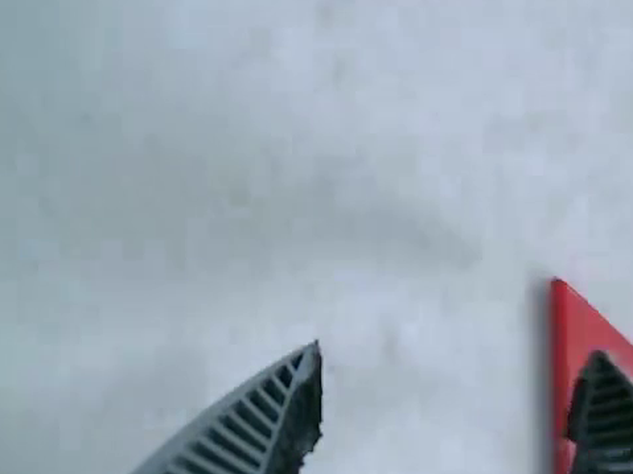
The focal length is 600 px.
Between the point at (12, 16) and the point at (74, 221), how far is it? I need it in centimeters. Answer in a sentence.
As the crow flies, the point at (74, 221) to the point at (12, 16) is 5.0cm.

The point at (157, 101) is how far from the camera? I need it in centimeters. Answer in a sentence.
Seen from the camera, the point at (157, 101) lies at a depth of 15.1cm.

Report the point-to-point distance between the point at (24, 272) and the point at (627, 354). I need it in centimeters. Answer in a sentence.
Between the point at (24, 272) and the point at (627, 354), the distance is 15.4cm.

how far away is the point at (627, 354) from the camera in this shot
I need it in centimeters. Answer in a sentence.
From where the picture was taken, the point at (627, 354) is about 14.8cm away.

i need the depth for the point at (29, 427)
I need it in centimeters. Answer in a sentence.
By my estimate, the point at (29, 427) is 15.6cm from the camera.

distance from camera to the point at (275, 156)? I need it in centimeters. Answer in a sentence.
By my estimate, the point at (275, 156) is 15.1cm from the camera.

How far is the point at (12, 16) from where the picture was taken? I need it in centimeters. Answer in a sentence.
The distance between the lens and the point at (12, 16) is 15.0cm.

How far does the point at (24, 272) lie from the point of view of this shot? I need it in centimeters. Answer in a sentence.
The distance between the lens and the point at (24, 272) is 15.4cm.

